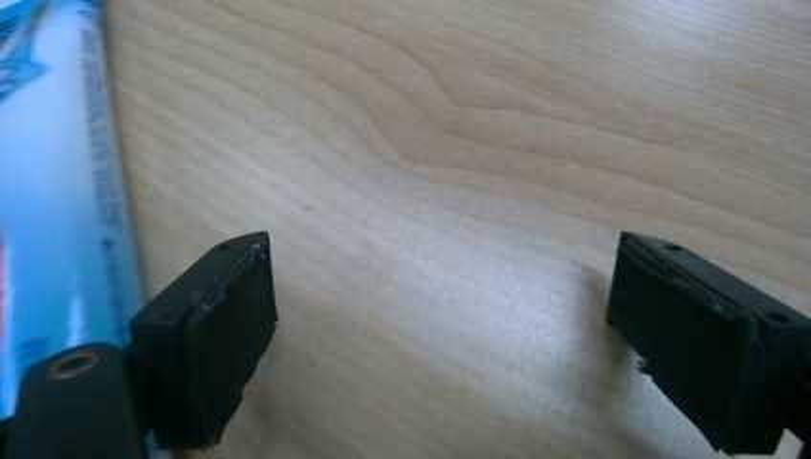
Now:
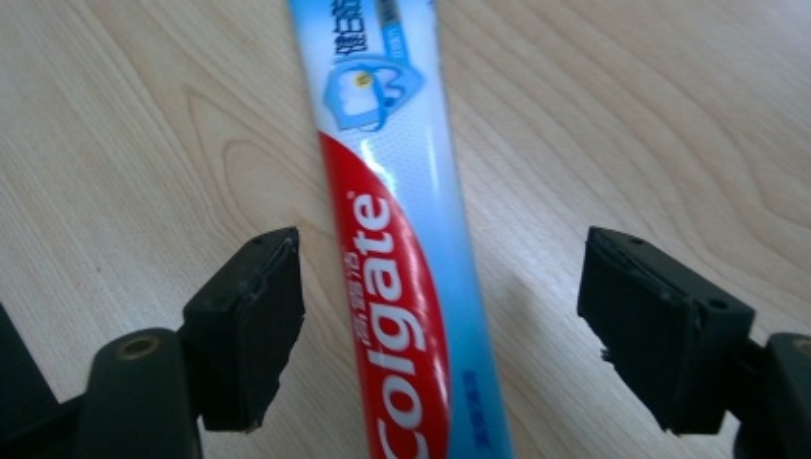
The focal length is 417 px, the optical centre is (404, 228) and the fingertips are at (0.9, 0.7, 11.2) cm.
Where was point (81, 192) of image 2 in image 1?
out of view
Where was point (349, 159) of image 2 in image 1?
out of view
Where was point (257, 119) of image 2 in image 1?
out of view
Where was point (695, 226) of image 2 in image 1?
[388, 140]
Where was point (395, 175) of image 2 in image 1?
out of view
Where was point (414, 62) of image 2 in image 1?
[36, 56]
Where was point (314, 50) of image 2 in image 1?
out of view
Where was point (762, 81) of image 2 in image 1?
[427, 1]
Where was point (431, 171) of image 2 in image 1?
[37, 148]
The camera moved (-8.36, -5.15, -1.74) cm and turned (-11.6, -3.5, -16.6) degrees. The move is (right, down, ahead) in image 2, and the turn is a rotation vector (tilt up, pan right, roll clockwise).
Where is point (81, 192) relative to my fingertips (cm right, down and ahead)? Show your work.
Same point in image 1: out of view, so can't triangulate
Estimated depth ≈ 15.8 cm
Right of the camera ≈ -12.4 cm
Down from the camera ≈ -1.4 cm
From the fingertips = (right, down, depth) − fingertips = (-12.4, -1.4, 15.8) − (0.9, 0.7, 11.2) = (-13.3, -2.1, 4.6) cm
Is that point where the fingertips would close? no
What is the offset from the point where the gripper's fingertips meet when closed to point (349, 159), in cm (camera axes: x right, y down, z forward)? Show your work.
Same point in image 1: out of view, so can't triangulate
Estimated depth ≈ 12.2 cm
Right of the camera = (x − centre x) × depth / focal length = (349 − 404) × 12.2 / 417 = -1.6 cm
Down from the camera = (y − centre y) × depth / focal length = (159 − 228) × 12.2 / 417 = -2.0 cm
From the fingertips = (right, down, depth) − fingertips = (-1.6, -2.0, 12.2) − (0.9, 0.7, 11.2) = (-2.5, -2.7, 1.0) cm
Is that point where the fingertips would close? no
